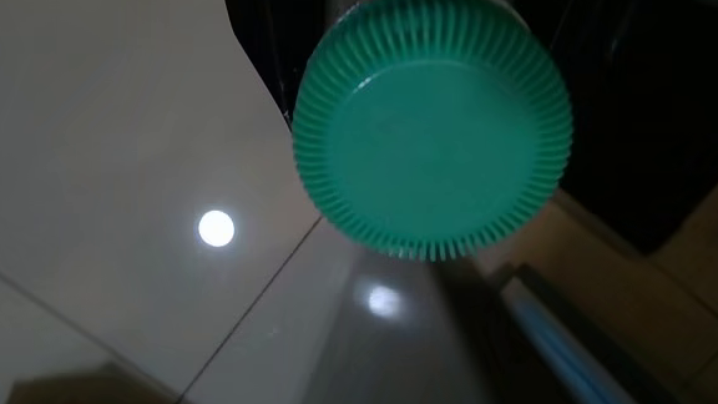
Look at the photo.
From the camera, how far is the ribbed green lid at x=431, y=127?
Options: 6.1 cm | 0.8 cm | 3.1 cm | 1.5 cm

6.1 cm

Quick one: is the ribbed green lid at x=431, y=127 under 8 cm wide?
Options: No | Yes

Yes

